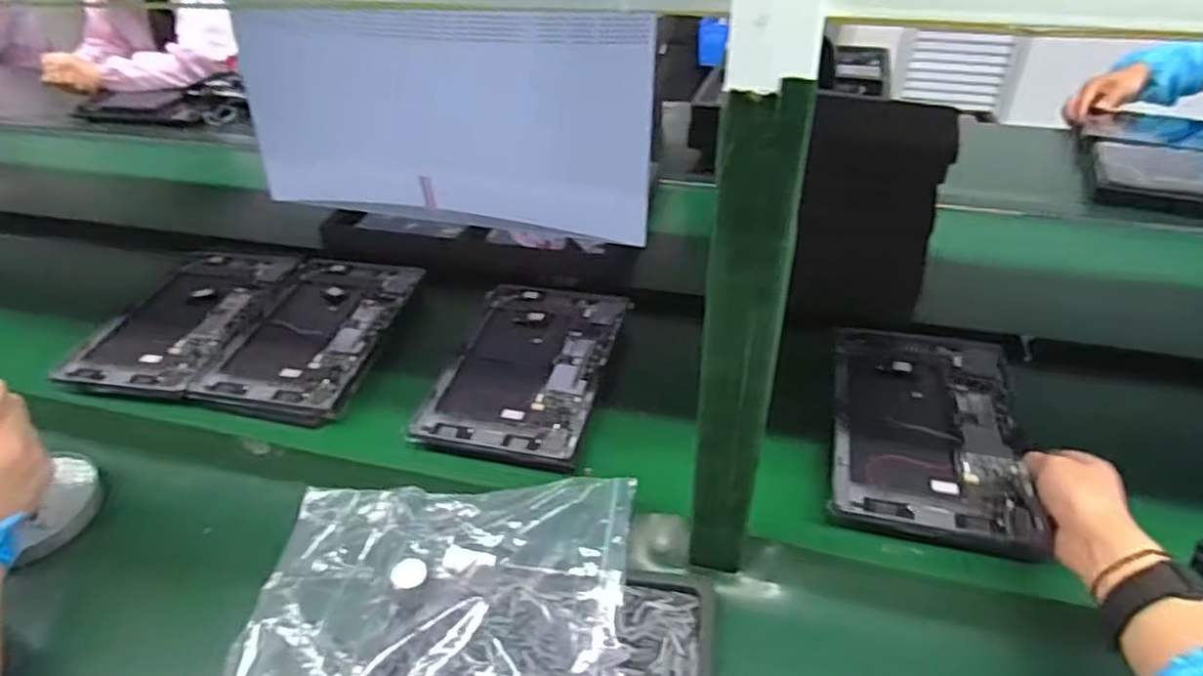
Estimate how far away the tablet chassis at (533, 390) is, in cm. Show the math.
Edges: (551, 289), (491, 459)
Actual span ~ 19.3 cm
Span in the image = sqrt((551 - 491)**2 + (459 - 289)**2) = 180 px
Focal length ~ 700 px
Depth = focal length * actual span / span in the image = 700 * 19.3 / 180 = 75.1 cm
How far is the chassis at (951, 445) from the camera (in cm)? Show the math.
Edges: (943, 337), (943, 545)
Actual span ~ 19.9 cm
Span in the image = 545 - 337 = 208 px
Depth = focal length * actual span / span in the image = 700 * 19.9 / 208 = 67.0 cm
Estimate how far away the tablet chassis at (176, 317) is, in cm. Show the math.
Edges: (51, 378), (300, 260)
Actual span ~ 33.0 cm
Span in the image = sqrt((300 - 51)**2 + (378 - 260)**2) = 276 px
Depth = focal length * actual span / span in the image = 700 * 33.0 / 276 = 83.7 cm
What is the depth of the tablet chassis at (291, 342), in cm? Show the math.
Edges: (185, 394), (424, 273)
Actual span ~ 31.0 cm
Span in the image = sqrt((424 - 185)**2 + (394 - 273)**2) = 268 px
Depth = focal length * actual span / span in the image = 700 * 31.0 / 268 = 81.0 cm
